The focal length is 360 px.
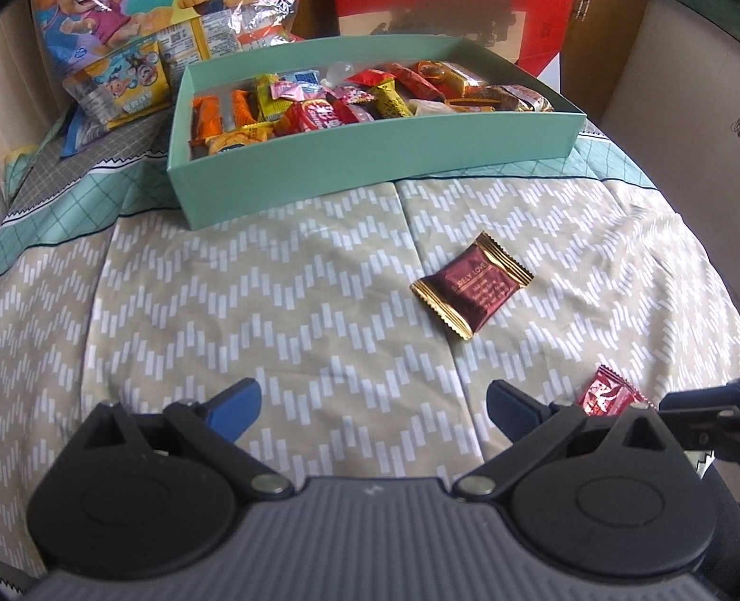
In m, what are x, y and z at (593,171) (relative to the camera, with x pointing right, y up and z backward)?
(0.249, 0.143, -0.318)

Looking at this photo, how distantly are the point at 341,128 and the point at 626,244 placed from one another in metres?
0.263

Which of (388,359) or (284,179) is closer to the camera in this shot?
(388,359)

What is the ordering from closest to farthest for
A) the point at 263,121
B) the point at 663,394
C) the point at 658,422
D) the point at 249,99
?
the point at 658,422, the point at 663,394, the point at 263,121, the point at 249,99

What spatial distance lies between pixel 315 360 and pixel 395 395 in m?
0.048

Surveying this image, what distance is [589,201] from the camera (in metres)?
0.287

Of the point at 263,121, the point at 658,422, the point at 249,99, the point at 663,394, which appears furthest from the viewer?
the point at 249,99

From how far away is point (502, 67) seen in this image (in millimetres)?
354

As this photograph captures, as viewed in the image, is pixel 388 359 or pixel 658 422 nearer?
pixel 658 422

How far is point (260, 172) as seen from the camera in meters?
0.221

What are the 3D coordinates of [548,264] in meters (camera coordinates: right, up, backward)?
(0.135, 0.027, -0.242)

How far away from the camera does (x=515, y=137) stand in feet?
0.906

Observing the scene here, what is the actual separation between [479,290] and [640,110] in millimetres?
1335

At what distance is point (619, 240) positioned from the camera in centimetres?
25.4

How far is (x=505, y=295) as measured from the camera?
21.7 cm

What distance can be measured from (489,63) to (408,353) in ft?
1.341

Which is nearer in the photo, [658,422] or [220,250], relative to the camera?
[658,422]

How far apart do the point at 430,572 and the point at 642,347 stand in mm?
255

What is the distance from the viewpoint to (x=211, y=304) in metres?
0.208

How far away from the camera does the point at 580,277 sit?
0.778ft

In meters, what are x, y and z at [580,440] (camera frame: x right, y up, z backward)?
(0.058, -0.039, -0.079)

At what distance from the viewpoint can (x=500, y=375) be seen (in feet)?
0.638

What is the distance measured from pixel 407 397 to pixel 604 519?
146 millimetres
